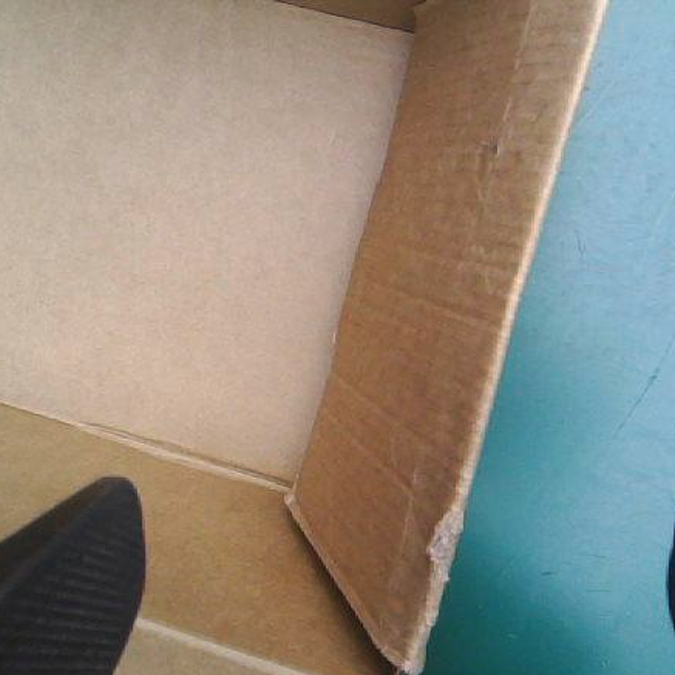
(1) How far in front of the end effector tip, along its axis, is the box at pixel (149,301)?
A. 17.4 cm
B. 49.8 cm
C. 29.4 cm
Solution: A. 17.4 cm
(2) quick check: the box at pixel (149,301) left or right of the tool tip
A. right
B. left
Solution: B. left
